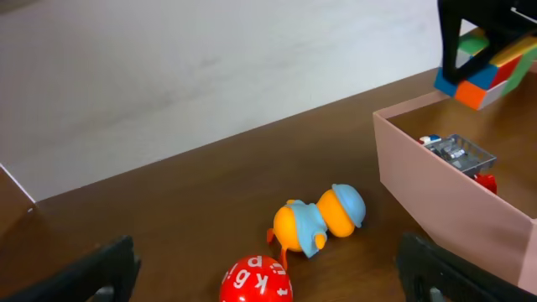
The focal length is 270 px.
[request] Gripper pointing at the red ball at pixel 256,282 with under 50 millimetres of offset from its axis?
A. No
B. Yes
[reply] A.
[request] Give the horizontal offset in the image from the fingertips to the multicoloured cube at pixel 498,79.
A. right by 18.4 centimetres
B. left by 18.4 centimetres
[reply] A.
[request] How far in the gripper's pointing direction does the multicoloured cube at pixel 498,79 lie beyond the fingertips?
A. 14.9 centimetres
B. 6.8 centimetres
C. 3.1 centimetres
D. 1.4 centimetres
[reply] A.
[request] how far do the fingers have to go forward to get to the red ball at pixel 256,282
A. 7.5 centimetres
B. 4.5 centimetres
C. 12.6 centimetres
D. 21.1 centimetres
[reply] A.
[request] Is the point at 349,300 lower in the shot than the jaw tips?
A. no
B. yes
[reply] B.
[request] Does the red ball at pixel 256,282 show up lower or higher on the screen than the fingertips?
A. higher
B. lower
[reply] B.
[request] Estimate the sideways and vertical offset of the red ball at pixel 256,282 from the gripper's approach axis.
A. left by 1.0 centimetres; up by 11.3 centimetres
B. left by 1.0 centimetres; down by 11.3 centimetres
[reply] B.
